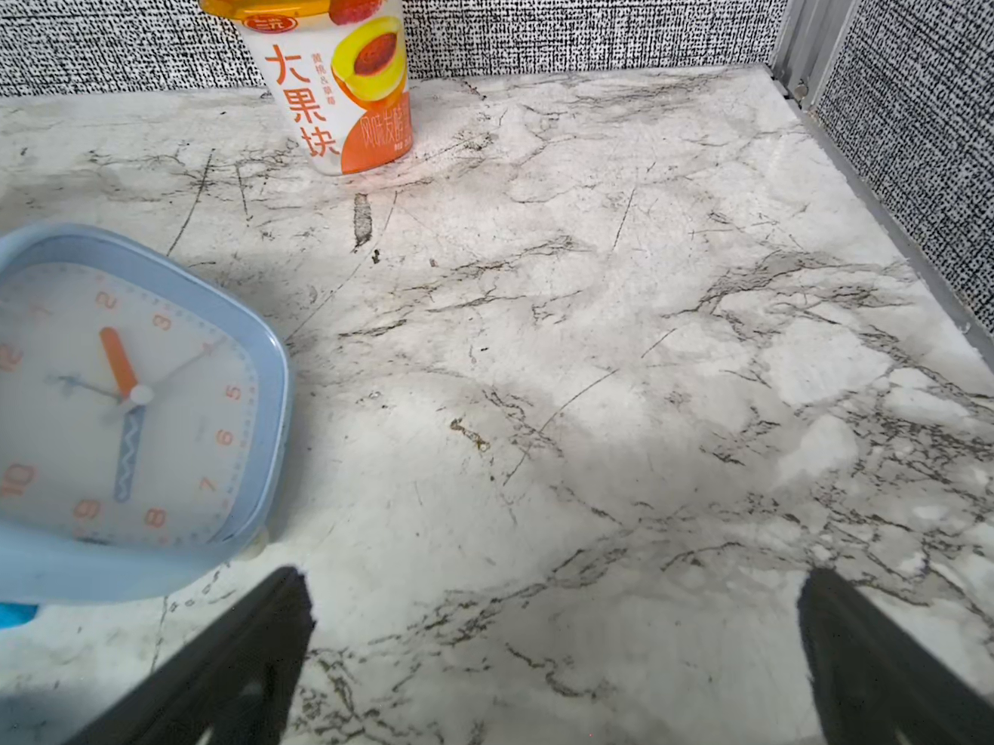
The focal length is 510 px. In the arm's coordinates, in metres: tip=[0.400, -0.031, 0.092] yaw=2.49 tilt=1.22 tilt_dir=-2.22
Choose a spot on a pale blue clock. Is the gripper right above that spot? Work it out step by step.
Pale blue clock: at (78, 407)
Going straight down, the gripper lands at: (559, 691)
Gap right in the picture: about -0.123 m
Gap up in the picture: about 0.043 m
Picture right, in the arm's axes = (cos(yaw), sin(yaw)) = (cos(2.49), sin(2.49)) = (-0.795, 0.606)
Picture up, in the arm's axes = (-sin(yaw), cos(yaw)) = (-0.606, -0.795)
Move = gap right * picture right + gap up * picture up = -0.123 * (-0.795, 0.606) + 0.043 * (-0.606, -0.795) = (0.072, -0.109) m
Goal = tip + move = (0.400, -0.031) + (0.072, -0.109) = (0.472, -0.140) m
Distance to move = sqrt(0.072^2 + (-0.109)^2) = 0.131 m
Lined up (within 0.02 m)? 0.131 >= 0.02, so no
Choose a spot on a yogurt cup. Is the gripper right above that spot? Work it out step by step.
Yogurt cup: at (321, 31)
Going straight down, the gripper lands at: (559, 691)
Gap right in the picture: about -0.117 m
Gap up in the picture: about 0.228 m
Picture right, in the arm's axes = (cos(yaw), sin(yaw)) = (cos(2.49), sin(2.49)) = (-0.795, 0.606)
Picture up, in the arm's axes = (-sin(yaw), cos(yaw)) = (-0.606, -0.795)
Move = gap right * picture right + gap up * picture up = -0.117 * (-0.795, 0.606) + 0.228 * (-0.606, -0.795) = (-0.045, -0.252) m
Goal = tip + move = (0.400, -0.031) + (-0.045, -0.252) = (0.355, -0.283) m
Distance to move = sqrt((-0.045)^2 + (-0.252)^2) = 0.256 m
Lined up (within 0.02 m)? 0.256 >= 0.02, so no
